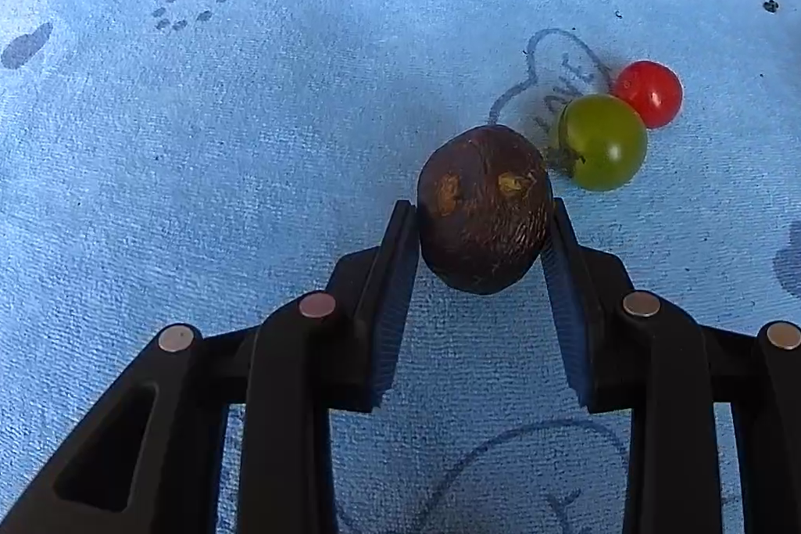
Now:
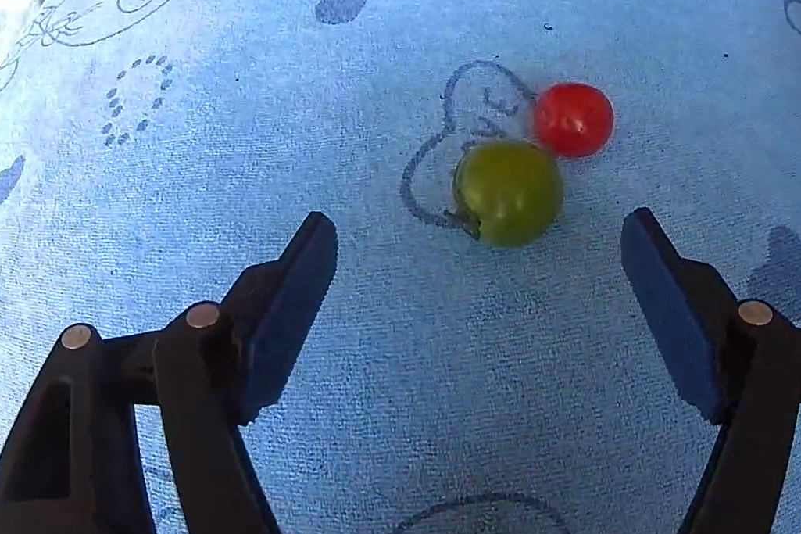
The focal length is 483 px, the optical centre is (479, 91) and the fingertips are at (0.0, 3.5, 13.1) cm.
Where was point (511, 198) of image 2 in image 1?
[609, 146]
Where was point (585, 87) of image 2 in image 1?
[664, 69]
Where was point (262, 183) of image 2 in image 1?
[344, 94]
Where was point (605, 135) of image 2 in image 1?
[673, 114]
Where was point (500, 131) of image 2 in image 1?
[578, 93]
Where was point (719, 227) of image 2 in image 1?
[752, 210]
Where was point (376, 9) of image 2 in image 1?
out of view
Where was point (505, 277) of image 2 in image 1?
[583, 219]
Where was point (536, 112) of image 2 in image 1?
[614, 82]
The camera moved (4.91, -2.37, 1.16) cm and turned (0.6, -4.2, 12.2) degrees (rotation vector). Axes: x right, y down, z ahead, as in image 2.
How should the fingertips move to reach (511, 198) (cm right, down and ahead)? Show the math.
Same point in image 1: (609, 146)
Lens distortion: small
Corrected for the turn = (609, 146) rotated by (-0.6, 4.2, -12.2) degrees = (657, 119)
Parallax in x = 657 - 511 = 146 px
Pixels from centre = 657 - 479 = 178 px
Depth = (focal length * move right - pixels from centre * move ahead) / parallax = (483 * 4.91 - 178 * 1.16) / 146 = (2371.53 - 206.48) / 146 = 2165.05 / 146 = 14.8 cm
Right of the camera = (x - centre x) * depth / focal length = (511 - 479) * 14.8 / 483 = 1.0 cm
Down from the camera = (y - centre y) * depth / focal length = (198 - 91) * 14.8 / 483 = 3.3 cm
From the fingertips = (right, down, depth) - fingertips = (1.0, 3.3, 14.8) - (0.0, 3.5, 13.1) = (1.0, -0.2, 1.7) cm
Is that point where the fingertips would close? no
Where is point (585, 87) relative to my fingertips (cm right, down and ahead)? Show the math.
Same point in image 1: (664, 69)
Lens distortion: too large to triangulate
Estimated depth: about 17.5 cm
Right of the camera = (x - centre x) * depth / focal length = (585 - 479) * 17.5 / 483 = 3.8 cm
Down from the camera = (y - centre y) * depth / focal length = (87 - 91) * 17.5 / 483 = -0.1 cm
From the fingertips = (right, down, depth) - fingertips = (3.8, -0.1, 17.5) - (0.0, 3.5, 13.1) = (3.8, -3.6, 4.4) cm
Is that point where the fingertips would close? no
